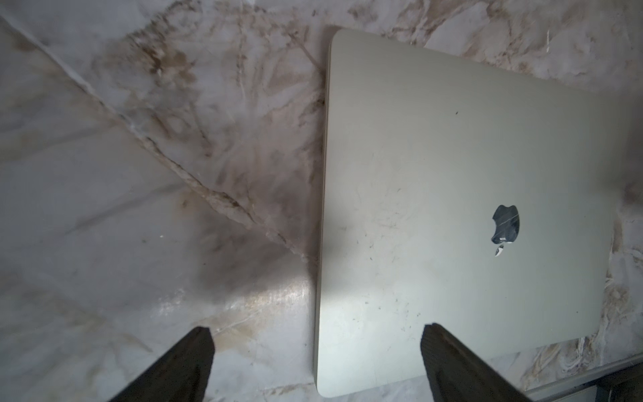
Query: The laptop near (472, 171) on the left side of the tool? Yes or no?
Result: No.
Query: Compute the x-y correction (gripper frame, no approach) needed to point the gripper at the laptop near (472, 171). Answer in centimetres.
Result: 11.4 cm to the right, then 3.6 cm up.
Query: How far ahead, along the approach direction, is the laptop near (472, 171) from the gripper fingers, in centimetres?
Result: Around 9.8 cm.
